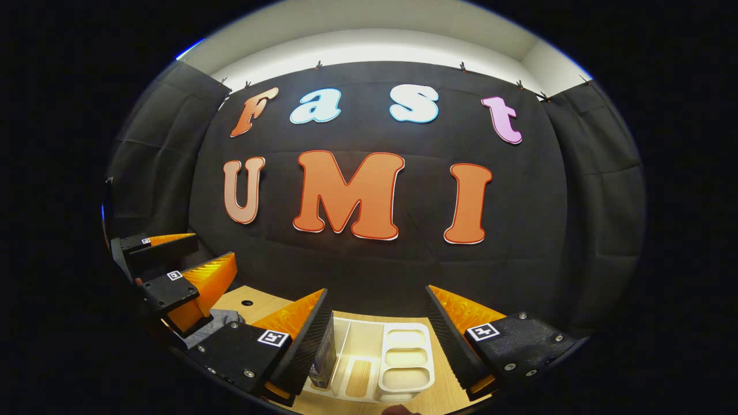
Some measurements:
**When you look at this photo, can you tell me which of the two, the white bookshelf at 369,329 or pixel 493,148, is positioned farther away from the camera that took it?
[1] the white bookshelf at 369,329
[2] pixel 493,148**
[2]

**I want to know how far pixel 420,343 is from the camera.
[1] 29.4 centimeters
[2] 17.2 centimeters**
[1]

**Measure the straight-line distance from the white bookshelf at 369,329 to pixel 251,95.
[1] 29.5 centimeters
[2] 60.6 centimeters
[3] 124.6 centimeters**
[3]

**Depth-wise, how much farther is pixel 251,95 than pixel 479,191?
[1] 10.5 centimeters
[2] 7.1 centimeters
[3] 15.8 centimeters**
[1]

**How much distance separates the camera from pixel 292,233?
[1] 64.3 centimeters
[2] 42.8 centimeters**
[1]

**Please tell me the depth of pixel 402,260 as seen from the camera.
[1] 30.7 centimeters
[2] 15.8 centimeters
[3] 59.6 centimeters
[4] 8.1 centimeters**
[3]

